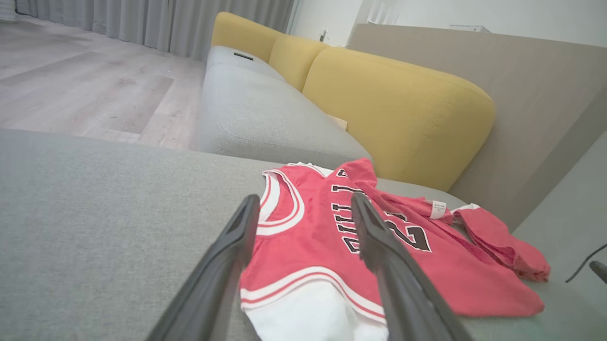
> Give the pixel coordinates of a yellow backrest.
(x=393, y=109)
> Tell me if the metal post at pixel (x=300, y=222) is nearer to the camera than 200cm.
I don't see any metal post in this image.
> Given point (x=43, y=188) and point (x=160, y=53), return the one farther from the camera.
Of the pair point (x=43, y=188) and point (x=160, y=53), the one farther out is point (x=160, y=53).
